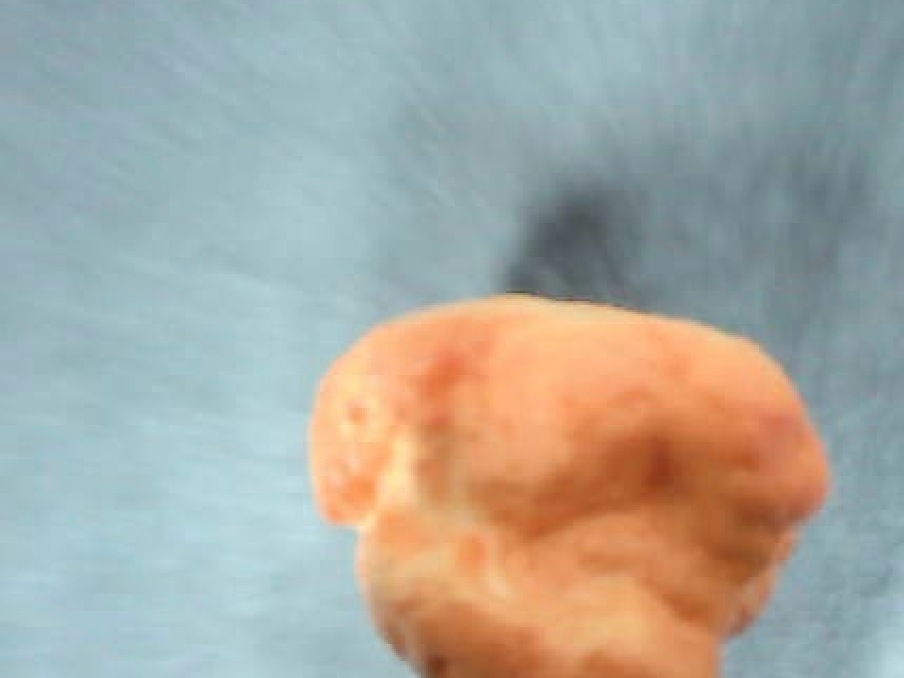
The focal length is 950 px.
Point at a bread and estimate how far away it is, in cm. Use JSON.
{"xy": [572, 521], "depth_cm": 8.8}
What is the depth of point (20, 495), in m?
0.163
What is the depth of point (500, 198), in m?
0.141
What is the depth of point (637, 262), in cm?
14.1
